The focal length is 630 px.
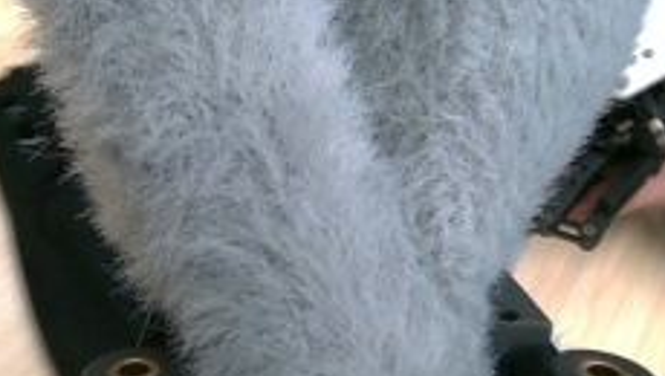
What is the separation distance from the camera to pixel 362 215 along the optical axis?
74 millimetres

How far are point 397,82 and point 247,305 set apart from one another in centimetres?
3.2

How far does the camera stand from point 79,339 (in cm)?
25.3

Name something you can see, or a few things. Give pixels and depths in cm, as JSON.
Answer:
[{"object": "grey fleece", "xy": [313, 218], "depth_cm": 7.2}]

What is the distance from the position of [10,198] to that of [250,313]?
0.810 ft

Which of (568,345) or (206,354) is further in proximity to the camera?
(568,345)

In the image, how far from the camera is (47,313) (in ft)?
0.839

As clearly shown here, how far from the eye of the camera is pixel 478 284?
0.077 metres

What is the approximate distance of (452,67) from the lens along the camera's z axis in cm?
7.6

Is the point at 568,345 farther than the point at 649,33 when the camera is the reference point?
Yes

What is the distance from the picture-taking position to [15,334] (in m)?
0.248

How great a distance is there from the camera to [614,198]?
34.5 cm

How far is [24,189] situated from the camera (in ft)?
0.911

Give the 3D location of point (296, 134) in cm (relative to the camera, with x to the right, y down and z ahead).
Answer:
(-0.4, -0.6, 7.3)

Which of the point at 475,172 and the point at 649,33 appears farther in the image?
the point at 649,33

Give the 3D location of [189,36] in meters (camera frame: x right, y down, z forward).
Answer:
(-0.016, -0.017, 0.072)

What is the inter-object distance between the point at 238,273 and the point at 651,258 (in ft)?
1.420
